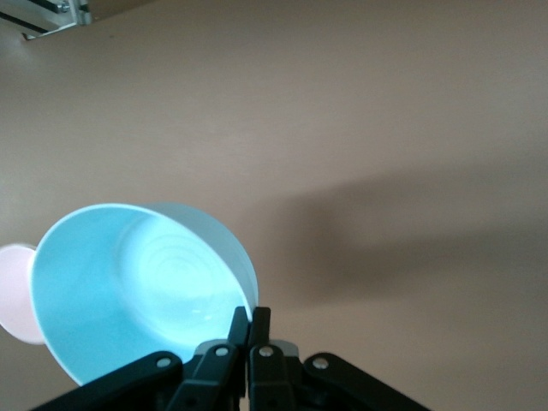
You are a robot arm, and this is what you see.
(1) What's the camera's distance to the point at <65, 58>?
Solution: 37.8 centimetres
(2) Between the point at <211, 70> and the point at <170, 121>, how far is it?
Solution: 7.0 centimetres
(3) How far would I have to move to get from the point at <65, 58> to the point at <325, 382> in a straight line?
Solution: 44.1 centimetres
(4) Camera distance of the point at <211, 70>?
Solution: 34.3 centimetres
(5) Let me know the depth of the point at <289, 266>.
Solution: 35.6 centimetres
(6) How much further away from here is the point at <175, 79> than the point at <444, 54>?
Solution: 5.9 centimetres
